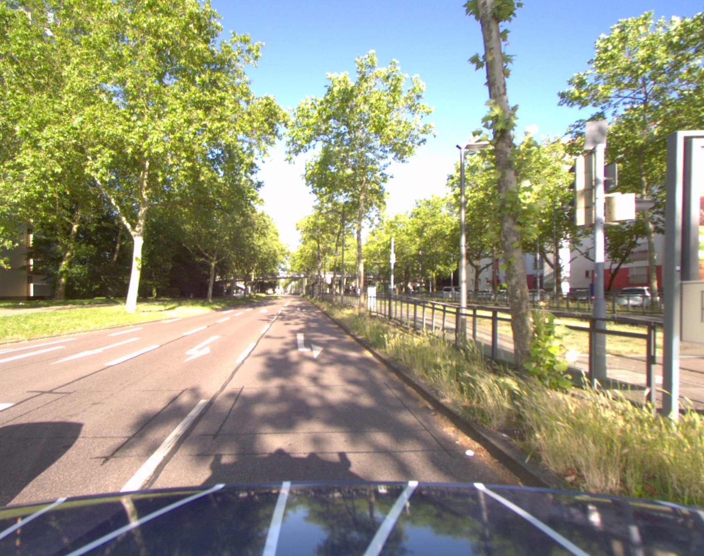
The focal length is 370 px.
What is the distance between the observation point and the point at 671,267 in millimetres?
3819

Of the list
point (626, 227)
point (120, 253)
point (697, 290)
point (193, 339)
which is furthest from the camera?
point (120, 253)

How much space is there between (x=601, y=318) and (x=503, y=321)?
1186 cm

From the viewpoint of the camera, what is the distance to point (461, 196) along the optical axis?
855cm

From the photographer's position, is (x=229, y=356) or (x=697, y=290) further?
(x=229, y=356)

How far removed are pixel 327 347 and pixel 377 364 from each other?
312 cm

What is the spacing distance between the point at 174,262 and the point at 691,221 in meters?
49.1

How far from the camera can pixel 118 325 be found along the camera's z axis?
53.5 ft

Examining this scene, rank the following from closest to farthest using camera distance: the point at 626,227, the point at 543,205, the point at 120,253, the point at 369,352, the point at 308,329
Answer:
the point at 543,205 → the point at 626,227 → the point at 369,352 → the point at 308,329 → the point at 120,253

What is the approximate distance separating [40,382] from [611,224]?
10377 mm

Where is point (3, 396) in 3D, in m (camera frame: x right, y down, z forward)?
(-6.11, 2.06, 5.47)

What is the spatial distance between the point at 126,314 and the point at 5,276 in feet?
84.6

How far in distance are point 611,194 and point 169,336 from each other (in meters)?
13.6

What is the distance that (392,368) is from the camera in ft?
23.9

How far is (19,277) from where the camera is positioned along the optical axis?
34394mm

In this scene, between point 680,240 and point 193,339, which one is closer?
point 680,240

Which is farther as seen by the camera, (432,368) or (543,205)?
(432,368)

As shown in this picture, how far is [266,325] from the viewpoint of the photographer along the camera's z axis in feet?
58.6

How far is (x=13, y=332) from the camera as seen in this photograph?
11.6 metres

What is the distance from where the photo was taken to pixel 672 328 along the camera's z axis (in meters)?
3.78

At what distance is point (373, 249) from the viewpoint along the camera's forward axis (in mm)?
65227

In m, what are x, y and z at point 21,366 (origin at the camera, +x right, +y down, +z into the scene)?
(-8.13, 2.15, 7.79)

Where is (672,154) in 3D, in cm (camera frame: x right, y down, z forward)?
(272, -107, 391)
